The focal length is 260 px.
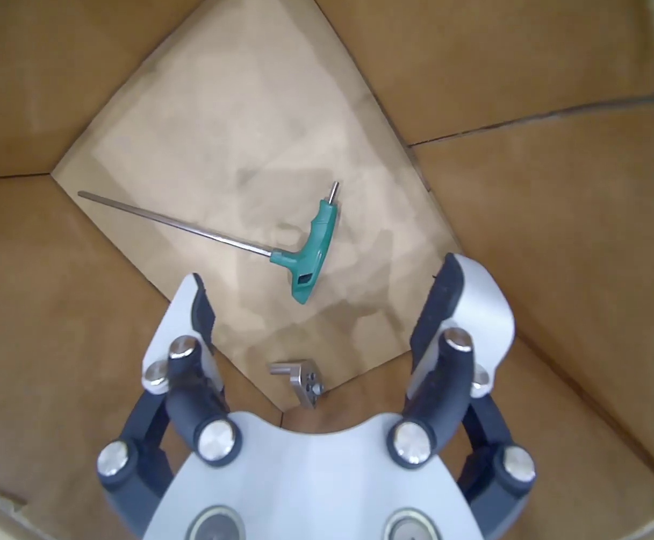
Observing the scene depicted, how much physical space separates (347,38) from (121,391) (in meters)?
0.246

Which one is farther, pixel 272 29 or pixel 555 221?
pixel 272 29

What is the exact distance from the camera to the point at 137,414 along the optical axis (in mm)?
77

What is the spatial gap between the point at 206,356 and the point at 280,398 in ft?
0.625

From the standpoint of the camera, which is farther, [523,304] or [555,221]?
[523,304]

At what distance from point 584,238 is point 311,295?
0.165 meters

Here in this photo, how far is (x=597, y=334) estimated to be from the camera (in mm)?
89

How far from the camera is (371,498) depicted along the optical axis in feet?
0.166

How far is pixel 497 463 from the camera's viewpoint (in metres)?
0.064

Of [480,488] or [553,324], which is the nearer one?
[480,488]

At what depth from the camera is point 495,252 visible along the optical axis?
0.445ft

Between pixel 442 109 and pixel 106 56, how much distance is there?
18.0 centimetres

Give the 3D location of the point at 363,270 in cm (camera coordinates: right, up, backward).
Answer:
(2.7, 0.0, -19.8)

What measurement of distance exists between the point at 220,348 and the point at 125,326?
0.080m

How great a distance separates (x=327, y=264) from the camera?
19.7cm

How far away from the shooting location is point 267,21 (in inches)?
5.51

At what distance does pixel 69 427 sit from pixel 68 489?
27 millimetres

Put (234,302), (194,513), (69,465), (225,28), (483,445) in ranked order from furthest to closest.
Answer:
(234,302)
(225,28)
(69,465)
(483,445)
(194,513)

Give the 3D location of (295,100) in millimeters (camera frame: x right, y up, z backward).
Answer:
(-20, 106, -156)

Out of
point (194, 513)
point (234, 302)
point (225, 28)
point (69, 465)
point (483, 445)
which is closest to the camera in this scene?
point (194, 513)

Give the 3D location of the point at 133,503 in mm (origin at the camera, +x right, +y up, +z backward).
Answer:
(-47, -57, -58)

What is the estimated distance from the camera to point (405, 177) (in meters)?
0.172

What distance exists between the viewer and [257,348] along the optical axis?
0.229 metres
